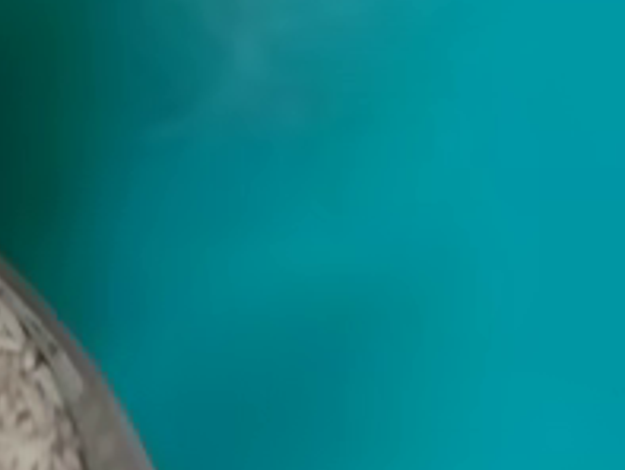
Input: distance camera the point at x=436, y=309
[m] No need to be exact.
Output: 0.15
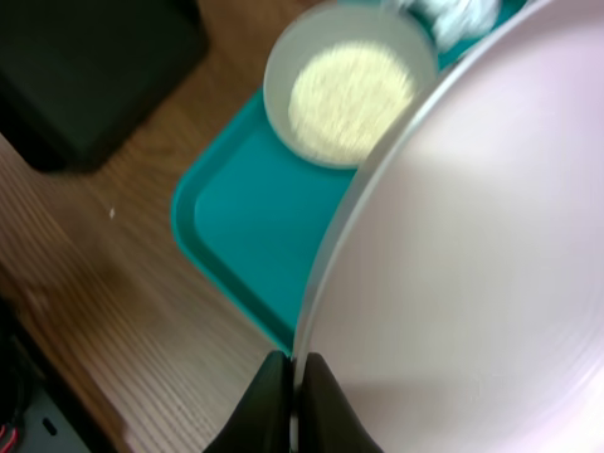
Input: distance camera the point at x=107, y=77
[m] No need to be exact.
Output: 0.36
